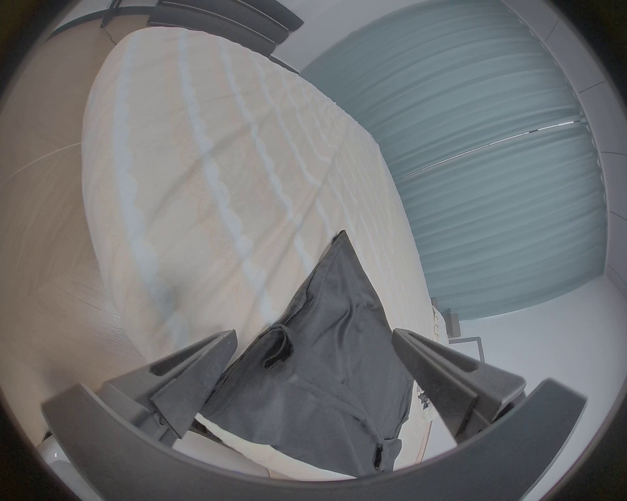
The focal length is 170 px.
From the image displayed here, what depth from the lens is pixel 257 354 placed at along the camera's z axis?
125mm

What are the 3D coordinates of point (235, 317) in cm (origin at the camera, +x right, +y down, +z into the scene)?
(-6.3, 5.4, 12.6)

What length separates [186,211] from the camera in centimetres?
11.3

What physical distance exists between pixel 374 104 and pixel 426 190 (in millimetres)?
912

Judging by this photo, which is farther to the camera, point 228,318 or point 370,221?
point 370,221

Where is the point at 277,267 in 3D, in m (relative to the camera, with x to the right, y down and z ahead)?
(-0.036, 0.017, 0.172)

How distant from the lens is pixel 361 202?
0.422 metres

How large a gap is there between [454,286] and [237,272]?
2.013 meters

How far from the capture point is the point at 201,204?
12.4 centimetres

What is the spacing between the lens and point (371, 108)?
48.09 inches

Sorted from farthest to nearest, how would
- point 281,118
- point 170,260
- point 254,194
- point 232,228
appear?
1. point 281,118
2. point 254,194
3. point 232,228
4. point 170,260

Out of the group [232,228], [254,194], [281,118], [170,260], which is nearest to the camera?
[170,260]

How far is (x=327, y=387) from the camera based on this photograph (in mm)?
170

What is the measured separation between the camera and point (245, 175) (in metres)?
0.165

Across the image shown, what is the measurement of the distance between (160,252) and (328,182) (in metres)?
0.282

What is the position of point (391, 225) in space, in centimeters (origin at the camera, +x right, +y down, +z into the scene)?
(30.9, -10.2, 62.9)

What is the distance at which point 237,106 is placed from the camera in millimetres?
170

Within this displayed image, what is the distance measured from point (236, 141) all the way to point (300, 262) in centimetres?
15.9

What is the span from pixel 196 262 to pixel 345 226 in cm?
25.4

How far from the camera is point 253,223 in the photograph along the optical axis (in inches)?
6.33

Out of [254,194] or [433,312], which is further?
[433,312]

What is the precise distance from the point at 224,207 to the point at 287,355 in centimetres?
14.7

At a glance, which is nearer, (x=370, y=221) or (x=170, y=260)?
(x=170, y=260)
